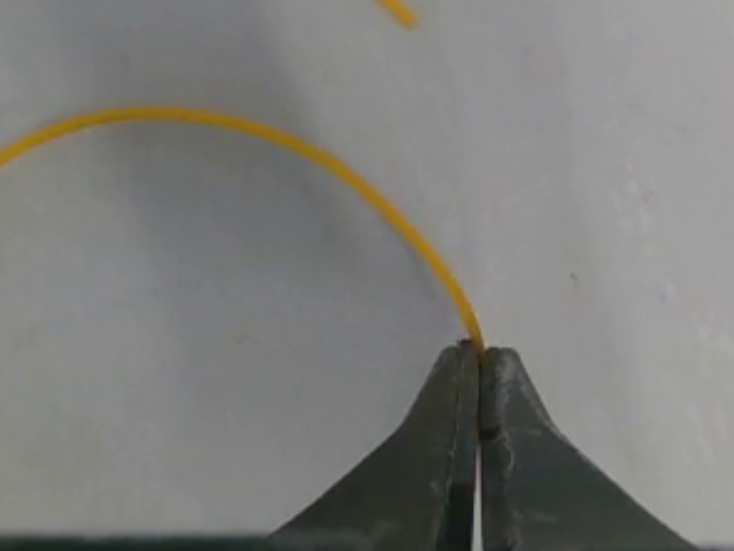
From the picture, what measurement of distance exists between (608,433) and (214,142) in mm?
82

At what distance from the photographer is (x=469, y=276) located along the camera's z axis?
0.160m

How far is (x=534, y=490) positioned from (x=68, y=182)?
9.9cm

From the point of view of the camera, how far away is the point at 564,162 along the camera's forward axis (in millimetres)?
155

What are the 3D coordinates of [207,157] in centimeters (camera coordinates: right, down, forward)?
(-2.5, -1.9, 15.7)

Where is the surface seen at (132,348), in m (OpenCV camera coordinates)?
(-0.038, 0.012, 0.164)

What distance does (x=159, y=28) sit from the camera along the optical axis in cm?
15.3

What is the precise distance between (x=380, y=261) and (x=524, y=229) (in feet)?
0.079

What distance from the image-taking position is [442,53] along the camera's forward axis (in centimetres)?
15.1

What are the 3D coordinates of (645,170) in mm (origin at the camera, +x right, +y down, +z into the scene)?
(46, -17, 154)

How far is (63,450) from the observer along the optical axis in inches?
6.65

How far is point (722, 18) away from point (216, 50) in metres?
0.080

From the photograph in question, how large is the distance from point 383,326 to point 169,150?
44 millimetres

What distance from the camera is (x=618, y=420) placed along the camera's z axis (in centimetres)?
16.4

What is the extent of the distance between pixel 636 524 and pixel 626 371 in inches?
3.35

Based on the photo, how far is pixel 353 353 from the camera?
0.536 feet

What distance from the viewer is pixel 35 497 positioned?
6.73 inches

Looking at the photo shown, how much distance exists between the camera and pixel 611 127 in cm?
15.3
